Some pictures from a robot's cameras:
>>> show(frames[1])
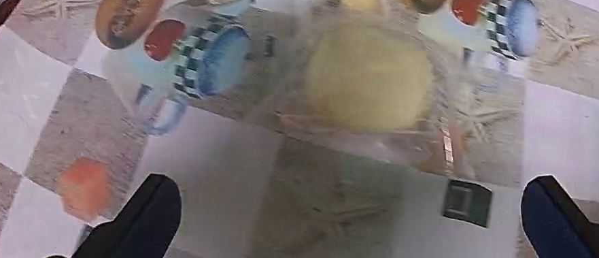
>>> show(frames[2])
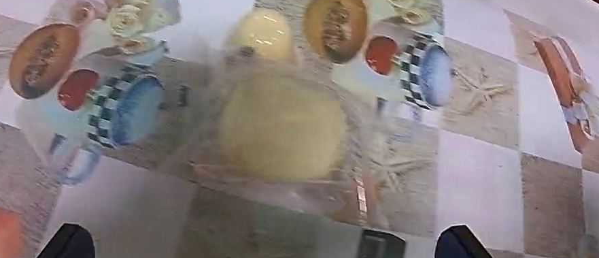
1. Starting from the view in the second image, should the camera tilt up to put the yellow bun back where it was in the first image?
No.
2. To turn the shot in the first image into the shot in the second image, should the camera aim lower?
No.
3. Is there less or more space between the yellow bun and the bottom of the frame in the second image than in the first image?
Less.
